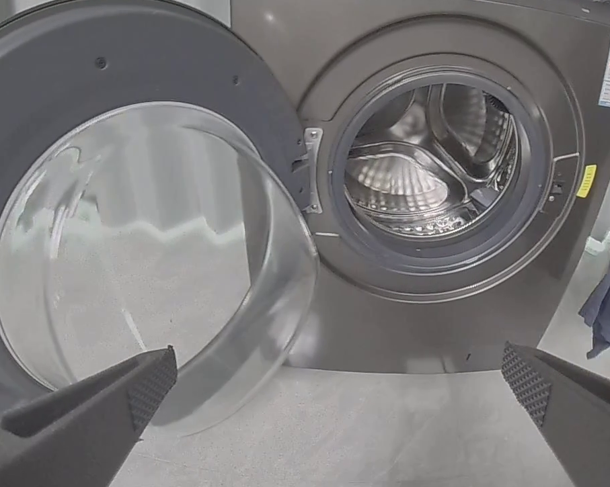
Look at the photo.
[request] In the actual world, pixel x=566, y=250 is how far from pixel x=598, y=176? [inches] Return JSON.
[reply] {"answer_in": 5.6}
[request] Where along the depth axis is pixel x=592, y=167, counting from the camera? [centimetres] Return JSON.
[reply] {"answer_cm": 41.9}
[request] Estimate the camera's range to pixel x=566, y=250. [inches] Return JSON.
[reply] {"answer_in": 20.1}
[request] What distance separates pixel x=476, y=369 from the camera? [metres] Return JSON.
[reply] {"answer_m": 0.708}
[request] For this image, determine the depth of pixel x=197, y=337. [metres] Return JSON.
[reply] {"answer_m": 0.402}
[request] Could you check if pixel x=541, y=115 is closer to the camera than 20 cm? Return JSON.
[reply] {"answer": false}
